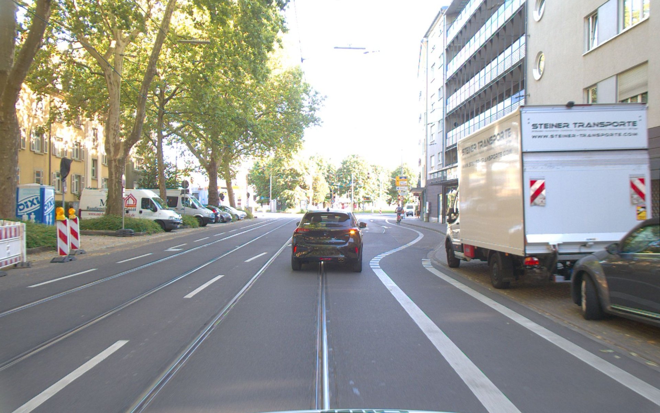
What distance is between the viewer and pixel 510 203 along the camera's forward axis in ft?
32.8

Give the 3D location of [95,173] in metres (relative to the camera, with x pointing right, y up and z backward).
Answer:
(-23.71, 2.81, -54.86)

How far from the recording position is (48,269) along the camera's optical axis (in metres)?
13.7

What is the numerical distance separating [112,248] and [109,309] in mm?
13523

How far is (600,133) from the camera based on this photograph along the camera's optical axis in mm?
9308

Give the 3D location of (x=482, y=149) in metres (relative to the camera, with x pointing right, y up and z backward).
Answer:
(3.08, 1.06, -11.62)

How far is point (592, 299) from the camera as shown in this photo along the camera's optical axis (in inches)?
304

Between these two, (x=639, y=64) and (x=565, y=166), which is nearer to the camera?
(x=565, y=166)

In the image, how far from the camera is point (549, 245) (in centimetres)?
925

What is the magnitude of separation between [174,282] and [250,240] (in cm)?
1340

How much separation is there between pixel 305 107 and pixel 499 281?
160ft

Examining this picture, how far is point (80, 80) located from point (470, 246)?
30102 mm

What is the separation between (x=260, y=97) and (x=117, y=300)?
1672 inches

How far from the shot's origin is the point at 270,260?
1575 centimetres

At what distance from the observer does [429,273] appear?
43.4ft

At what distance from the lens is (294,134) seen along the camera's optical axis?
6078cm

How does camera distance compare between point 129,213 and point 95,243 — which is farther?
point 129,213

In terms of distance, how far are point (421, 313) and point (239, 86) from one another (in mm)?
35553

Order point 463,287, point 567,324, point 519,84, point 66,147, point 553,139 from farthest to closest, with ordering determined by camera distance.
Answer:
1. point 66,147
2. point 519,84
3. point 463,287
4. point 553,139
5. point 567,324

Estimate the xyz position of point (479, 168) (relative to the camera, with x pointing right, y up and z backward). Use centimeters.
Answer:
(309, 70, -1187)

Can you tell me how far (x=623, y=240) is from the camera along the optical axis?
7380 mm

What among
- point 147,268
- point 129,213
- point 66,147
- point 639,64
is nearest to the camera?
point 147,268

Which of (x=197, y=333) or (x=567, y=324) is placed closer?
(x=197, y=333)
